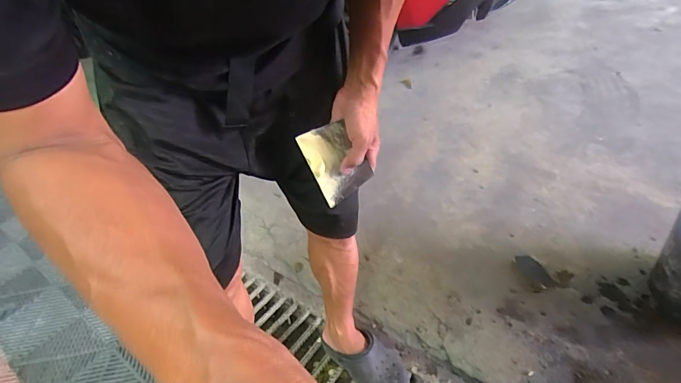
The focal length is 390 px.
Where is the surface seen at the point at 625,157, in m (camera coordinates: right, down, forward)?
(1.123, -0.132, 1.543)

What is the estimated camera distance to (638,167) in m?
1.488

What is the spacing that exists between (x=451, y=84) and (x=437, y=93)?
0.156 meters

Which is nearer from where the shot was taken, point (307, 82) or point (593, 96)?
point (307, 82)

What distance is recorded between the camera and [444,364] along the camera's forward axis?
971 mm

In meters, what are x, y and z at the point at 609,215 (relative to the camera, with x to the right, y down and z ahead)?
(0.876, 0.080, 1.276)

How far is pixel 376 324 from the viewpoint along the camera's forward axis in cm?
106.8

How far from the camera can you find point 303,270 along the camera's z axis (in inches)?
49.71

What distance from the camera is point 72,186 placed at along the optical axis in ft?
0.780

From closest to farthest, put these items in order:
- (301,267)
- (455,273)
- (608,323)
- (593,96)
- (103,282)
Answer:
(103,282) < (608,323) < (455,273) < (301,267) < (593,96)

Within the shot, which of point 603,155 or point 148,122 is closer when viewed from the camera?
point 148,122

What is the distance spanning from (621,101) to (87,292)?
7.656 feet

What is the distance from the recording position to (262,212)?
1.451m

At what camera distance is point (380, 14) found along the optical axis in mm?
515

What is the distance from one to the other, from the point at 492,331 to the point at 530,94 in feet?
4.802

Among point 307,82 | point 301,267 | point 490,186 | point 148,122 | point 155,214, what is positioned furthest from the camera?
point 490,186

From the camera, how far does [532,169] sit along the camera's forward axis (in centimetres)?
151.2

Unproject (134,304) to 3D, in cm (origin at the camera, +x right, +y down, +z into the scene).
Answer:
(-11.0, 6.0, 20.9)

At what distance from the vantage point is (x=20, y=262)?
1.424 m

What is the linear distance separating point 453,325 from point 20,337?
4.121ft

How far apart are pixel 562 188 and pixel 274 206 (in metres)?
1.054

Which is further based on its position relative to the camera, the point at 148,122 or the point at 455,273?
the point at 455,273

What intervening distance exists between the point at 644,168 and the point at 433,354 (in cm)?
114.9
